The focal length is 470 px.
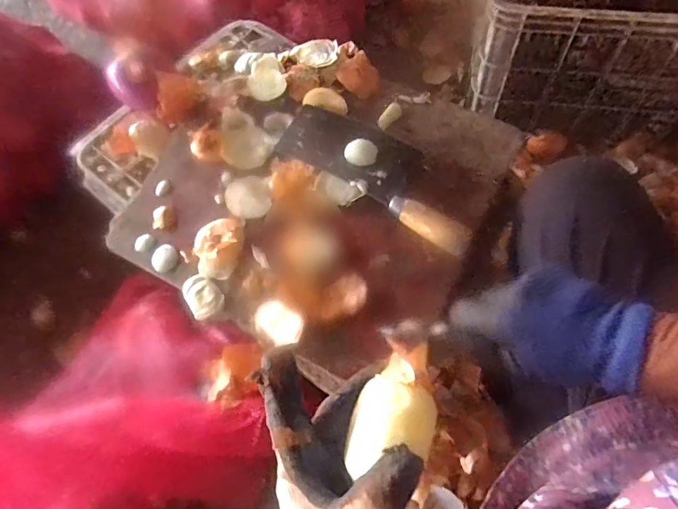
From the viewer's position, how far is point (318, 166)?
0.539 meters

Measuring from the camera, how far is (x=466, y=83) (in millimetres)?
867

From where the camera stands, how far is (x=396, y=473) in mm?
244

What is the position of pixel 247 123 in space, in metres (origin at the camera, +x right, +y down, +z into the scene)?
(-0.111, -0.159, 0.581)

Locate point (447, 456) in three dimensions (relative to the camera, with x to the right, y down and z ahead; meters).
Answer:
(0.127, 0.236, 0.547)

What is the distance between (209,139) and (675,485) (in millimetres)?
533

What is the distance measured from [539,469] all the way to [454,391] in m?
0.216

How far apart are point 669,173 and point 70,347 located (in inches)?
42.14

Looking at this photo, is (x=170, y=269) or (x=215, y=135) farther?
(x=215, y=135)

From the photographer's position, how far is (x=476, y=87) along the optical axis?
0.804m

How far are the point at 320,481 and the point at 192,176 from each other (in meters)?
0.397

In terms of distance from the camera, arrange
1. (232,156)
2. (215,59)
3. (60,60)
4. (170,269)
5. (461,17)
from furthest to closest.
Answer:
1. (461,17)
2. (60,60)
3. (215,59)
4. (232,156)
5. (170,269)

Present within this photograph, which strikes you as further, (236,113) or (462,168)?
(236,113)

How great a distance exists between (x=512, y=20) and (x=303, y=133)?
0.349 m

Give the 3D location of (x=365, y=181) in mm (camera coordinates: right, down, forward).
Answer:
(30, -80, 518)

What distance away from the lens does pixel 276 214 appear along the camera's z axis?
0.526m

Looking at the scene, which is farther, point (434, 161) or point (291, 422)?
point (434, 161)

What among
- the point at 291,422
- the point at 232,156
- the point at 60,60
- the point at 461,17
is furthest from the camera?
the point at 461,17

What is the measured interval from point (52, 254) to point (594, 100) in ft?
3.288

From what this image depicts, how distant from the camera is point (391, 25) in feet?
3.152

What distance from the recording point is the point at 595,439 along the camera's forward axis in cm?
37.5

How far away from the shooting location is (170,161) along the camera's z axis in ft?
1.910

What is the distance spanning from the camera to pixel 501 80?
0.749 m
